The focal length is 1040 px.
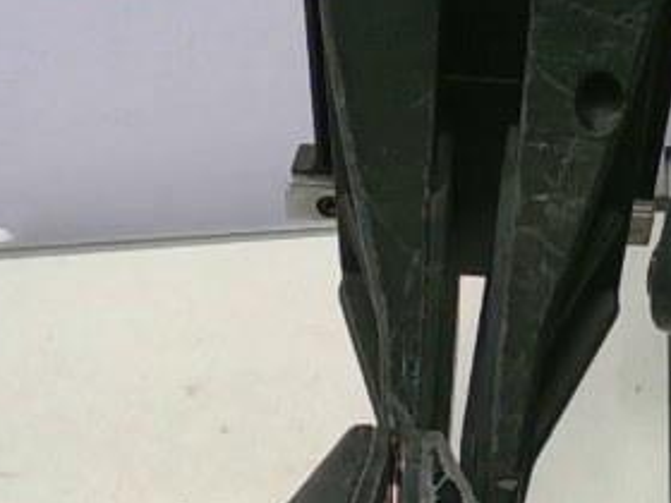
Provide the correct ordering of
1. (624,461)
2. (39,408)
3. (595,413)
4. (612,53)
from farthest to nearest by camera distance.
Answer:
(39,408)
(595,413)
(624,461)
(612,53)

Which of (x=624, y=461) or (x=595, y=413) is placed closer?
(x=624, y=461)

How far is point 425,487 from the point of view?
0.379 ft

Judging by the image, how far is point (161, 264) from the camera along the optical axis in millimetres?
874

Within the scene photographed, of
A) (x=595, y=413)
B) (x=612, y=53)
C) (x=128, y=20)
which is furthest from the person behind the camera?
(x=128, y=20)

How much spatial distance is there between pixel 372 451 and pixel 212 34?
29.59 inches

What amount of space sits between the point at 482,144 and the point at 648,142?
30mm

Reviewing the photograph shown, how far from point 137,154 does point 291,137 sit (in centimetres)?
14.5

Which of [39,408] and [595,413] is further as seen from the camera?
[39,408]

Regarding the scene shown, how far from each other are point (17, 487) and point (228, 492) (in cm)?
15.0

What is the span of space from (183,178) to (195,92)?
0.086 m

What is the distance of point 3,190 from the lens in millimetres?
1005

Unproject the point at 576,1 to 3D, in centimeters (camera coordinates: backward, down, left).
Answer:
(-16.2, -3.9, -3.8)

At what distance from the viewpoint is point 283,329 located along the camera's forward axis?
0.753 meters

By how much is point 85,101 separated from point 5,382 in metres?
0.266

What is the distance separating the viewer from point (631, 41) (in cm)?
16.2

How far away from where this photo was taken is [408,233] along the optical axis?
0.168 m

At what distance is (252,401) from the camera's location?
2.282 feet

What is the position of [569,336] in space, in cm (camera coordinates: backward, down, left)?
(-17.3, 1.4, -4.0)

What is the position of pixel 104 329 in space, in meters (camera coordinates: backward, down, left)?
(-0.812, 0.061, 0.174)

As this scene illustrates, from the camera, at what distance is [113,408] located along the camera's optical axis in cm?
72.7

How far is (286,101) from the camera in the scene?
2.861ft
